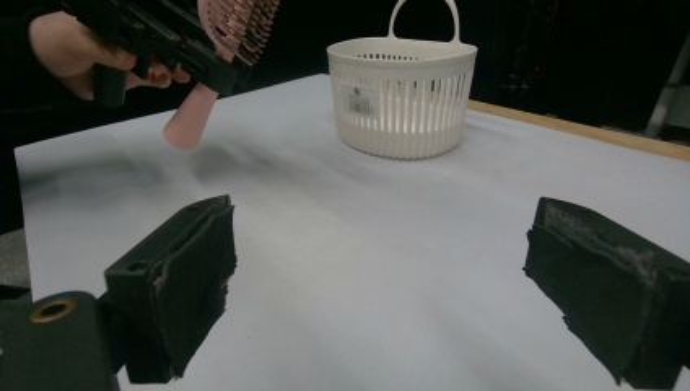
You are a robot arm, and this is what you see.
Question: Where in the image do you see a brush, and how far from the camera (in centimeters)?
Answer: (240, 20), 23.7 centimetres

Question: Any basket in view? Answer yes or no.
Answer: Yes

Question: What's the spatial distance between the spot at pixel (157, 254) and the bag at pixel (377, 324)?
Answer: No bag visible

